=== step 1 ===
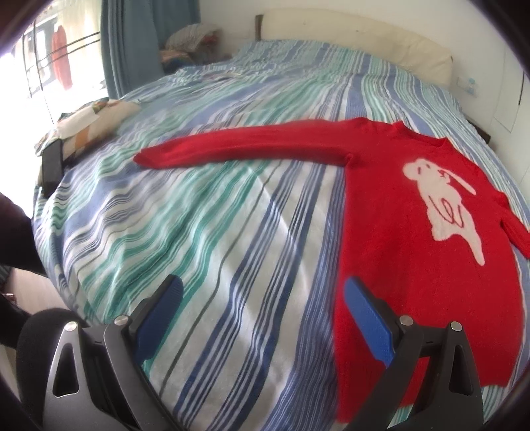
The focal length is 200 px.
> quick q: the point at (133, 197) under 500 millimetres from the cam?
yes
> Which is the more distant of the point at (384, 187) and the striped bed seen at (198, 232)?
the point at (384, 187)
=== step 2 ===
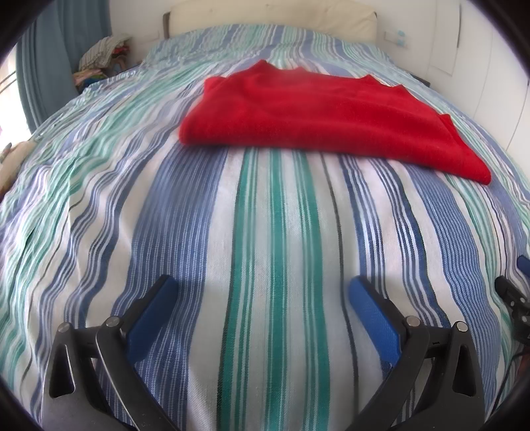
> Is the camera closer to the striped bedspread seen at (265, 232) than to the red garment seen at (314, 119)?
yes
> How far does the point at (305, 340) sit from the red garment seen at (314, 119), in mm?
roughly 152 millimetres
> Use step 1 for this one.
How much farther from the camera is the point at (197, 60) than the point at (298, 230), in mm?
roughly 1323 millimetres
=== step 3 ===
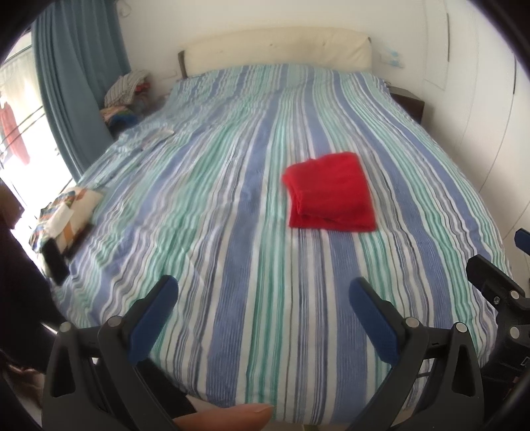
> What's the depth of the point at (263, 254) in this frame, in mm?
roughly 377 millimetres
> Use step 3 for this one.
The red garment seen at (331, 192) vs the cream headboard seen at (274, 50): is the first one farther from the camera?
no
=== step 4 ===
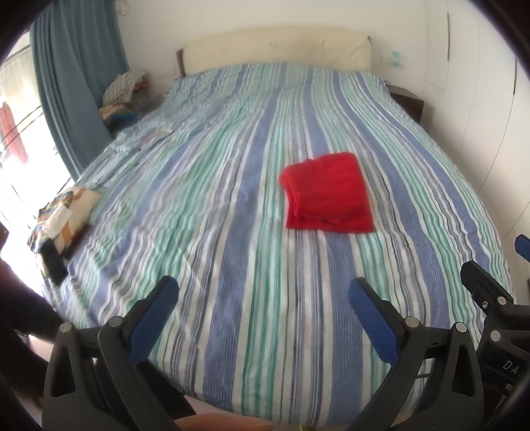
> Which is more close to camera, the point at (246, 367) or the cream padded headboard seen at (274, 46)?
the point at (246, 367)
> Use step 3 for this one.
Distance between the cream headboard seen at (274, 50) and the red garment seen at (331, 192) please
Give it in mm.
roughly 1473 millimetres
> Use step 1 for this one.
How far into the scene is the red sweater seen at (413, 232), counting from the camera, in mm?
roughly 175 millimetres
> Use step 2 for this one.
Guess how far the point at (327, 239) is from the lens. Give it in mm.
roughly 97 millimetres
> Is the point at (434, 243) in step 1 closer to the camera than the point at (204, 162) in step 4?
yes
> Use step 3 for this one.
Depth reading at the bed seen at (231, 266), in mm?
roughly 368 millimetres
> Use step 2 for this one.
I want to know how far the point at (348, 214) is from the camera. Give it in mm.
roughly 106 millimetres
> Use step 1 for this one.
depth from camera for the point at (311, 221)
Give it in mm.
roughly 191 millimetres
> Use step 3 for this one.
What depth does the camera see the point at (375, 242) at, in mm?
roughly 356 millimetres
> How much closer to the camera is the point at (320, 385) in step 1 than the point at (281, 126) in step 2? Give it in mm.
42 millimetres
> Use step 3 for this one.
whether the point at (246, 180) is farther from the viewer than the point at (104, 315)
yes
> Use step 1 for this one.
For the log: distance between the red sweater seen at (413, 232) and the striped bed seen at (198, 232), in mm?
roughly 224 millimetres
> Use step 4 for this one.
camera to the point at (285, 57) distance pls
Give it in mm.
roughly 1200 millimetres
